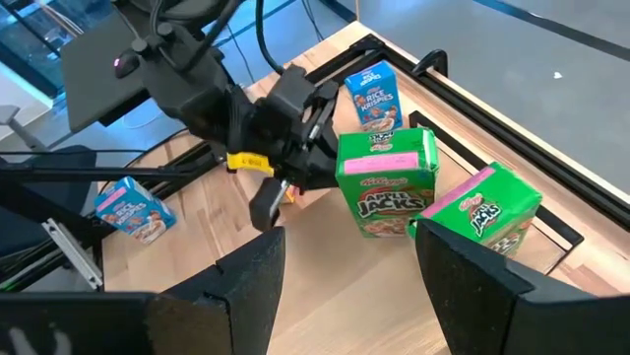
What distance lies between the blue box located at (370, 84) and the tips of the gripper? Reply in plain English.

The distance from the fingertips to the blue box located at (370, 84) is 43.8 cm.

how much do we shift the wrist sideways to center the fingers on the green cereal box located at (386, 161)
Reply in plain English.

To line the gripper up with the green cereal box located at (386, 161), it needs to move 3.7 cm to the right.

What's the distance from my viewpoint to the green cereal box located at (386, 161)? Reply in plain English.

The green cereal box located at (386, 161) sits 23.5 cm from the camera.

